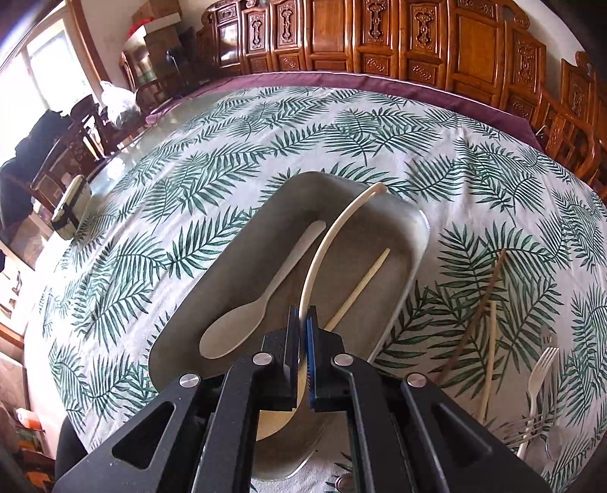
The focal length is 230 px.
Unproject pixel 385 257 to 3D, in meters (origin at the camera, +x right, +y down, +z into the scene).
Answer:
(0.072, 0.001, 0.193)

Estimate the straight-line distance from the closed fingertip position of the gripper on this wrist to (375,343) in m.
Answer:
0.067

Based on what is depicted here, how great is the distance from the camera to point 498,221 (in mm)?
196

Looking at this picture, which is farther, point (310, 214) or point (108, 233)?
point (108, 233)

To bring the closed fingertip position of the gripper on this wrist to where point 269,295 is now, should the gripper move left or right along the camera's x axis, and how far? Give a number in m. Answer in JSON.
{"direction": "left", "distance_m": 0.028}

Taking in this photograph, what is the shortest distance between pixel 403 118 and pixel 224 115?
0.381 metres

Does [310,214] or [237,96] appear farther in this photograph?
[237,96]

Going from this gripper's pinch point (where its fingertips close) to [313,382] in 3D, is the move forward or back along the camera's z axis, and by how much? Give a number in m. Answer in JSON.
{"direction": "back", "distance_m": 0.057}

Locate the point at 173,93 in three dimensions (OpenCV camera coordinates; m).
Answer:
(-0.872, -1.103, 1.115)

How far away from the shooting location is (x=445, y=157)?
0.261 m

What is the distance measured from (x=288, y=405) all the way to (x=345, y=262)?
14.6 centimetres

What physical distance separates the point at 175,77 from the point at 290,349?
5.810 ft

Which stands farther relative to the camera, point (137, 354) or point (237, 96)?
point (237, 96)

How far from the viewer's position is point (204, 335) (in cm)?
16.1

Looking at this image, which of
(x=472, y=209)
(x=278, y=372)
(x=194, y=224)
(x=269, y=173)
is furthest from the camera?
(x=269, y=173)

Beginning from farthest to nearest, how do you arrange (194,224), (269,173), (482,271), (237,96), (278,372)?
(237,96), (269,173), (194,224), (482,271), (278,372)

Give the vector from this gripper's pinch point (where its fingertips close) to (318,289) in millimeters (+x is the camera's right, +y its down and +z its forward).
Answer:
(13, -9, 61)

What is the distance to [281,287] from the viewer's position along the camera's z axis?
0.646 ft

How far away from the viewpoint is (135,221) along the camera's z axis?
11.46 inches

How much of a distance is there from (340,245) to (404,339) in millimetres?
98

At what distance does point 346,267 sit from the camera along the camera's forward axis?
0.196 meters

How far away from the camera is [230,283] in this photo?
6.92 inches

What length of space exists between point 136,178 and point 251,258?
15.58 inches

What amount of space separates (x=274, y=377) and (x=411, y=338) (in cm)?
12.8

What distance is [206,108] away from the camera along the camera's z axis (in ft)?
1.686

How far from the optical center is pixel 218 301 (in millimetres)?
170

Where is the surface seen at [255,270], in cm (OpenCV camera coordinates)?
(-3.9, 1.2, 19.6)
